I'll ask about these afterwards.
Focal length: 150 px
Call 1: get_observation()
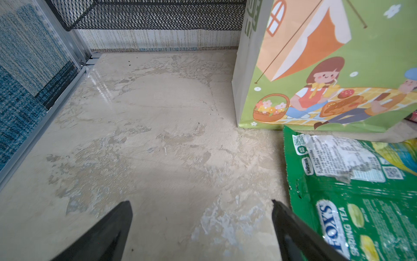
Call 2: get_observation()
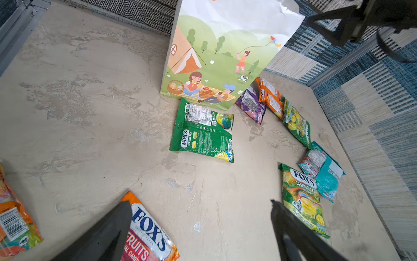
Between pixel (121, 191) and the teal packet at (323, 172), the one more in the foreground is pixel (121, 191).
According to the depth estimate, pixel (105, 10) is 43.6 cm from the camera.
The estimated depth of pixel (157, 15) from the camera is 45.8 cm.
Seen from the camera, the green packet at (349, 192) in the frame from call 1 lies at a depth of 14.4 cm.
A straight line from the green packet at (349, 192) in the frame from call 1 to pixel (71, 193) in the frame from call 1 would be 29.6 cm long.
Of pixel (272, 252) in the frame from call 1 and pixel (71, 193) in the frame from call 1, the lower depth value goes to pixel (272, 252) in the frame from call 1.
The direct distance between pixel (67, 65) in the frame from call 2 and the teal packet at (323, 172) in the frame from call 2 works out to 77.0 cm.
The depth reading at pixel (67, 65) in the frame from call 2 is 33.1 cm.
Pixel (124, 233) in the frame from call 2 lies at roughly 8.3 cm from the camera.
